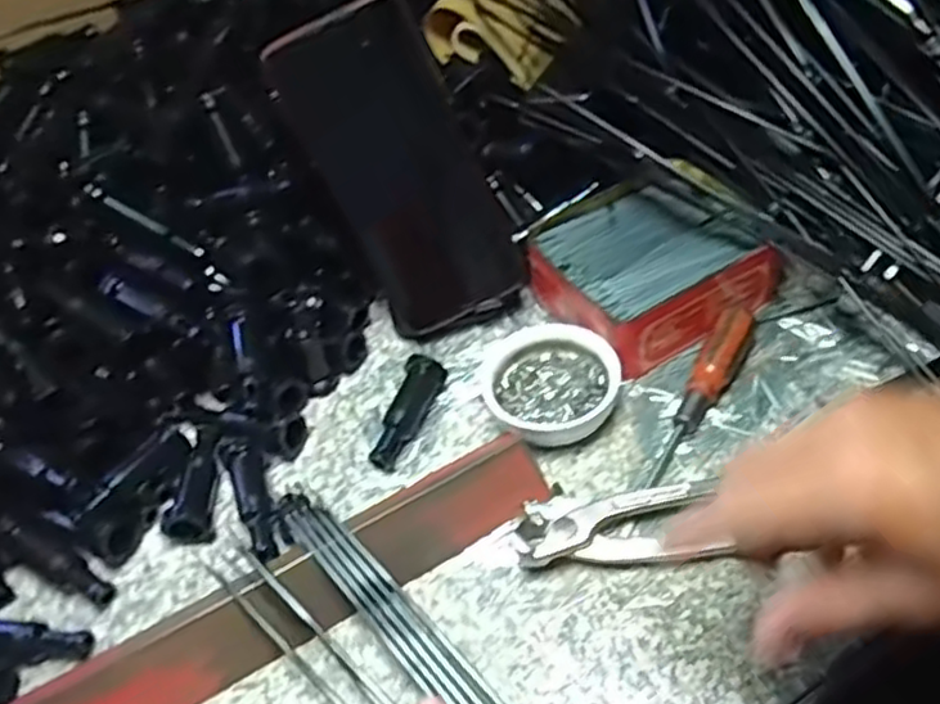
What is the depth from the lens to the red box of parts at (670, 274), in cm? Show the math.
Edge pixels: (527, 247), (781, 277)
True span parallel to the image plane ≈ 14.9 cm
Span in pixels = √((781 − 527)² + (277 − 247)²) = 256 px
Focal length ≈ 820 px
Depth = focal length × true span / span in pixels = 820 × 14.9 / 256 = 47.7 cm
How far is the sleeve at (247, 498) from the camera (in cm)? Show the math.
Edge pixels: (236, 436), (275, 558)
True span parallel to the image plane ≈ 6.5 cm
Span in pixels = √((275 − 236)² + (558 − 436)²) = 128 px
Depth = focal length × true span / span in pixels = 820 × 6.5 / 128 = 41.6 cm
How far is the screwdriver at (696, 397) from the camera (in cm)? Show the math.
Edge pixels: (745, 307), (656, 486)
True span parallel to the image plane ≈ 10.6 cm
Span in pixels = √((745 − 656)² + (486 − 307)²) = 200 px
Depth = focal length × true span / span in pixels = 820 × 10.6 / 200 = 43.5 cm
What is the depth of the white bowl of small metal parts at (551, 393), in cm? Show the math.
Edge pixels: (479, 381), (623, 381)
True span parallel to the image plane ≈ 7.7 cm
Span in pixels = 623 − 479 = 144 px
Depth = focal length × true span / span in pixels = 820 × 7.7 / 144 = 43.8 cm
